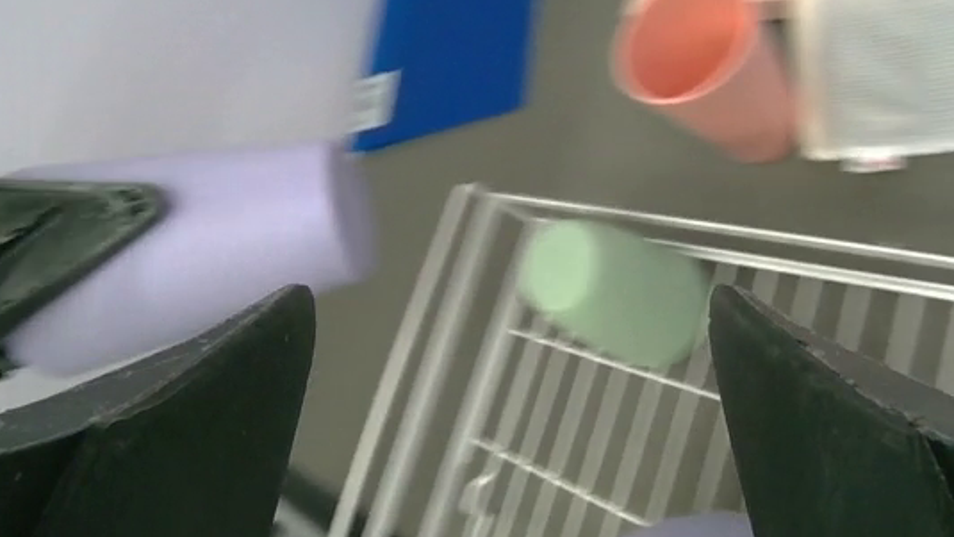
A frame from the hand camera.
Question: What is the remaining forward travel for the fingers to reach the pale green cup at [630, 297], in meters?
Answer: Looks like 0.13 metres.

Question: Left or right of the gripper: the pale green cup at [630, 297]?
Answer: Confirmed: right.

Question: Tell the distance of the fingers tips to the pink cup at [694, 57]. Report lengths in meters.
Answer: approx 0.36 metres

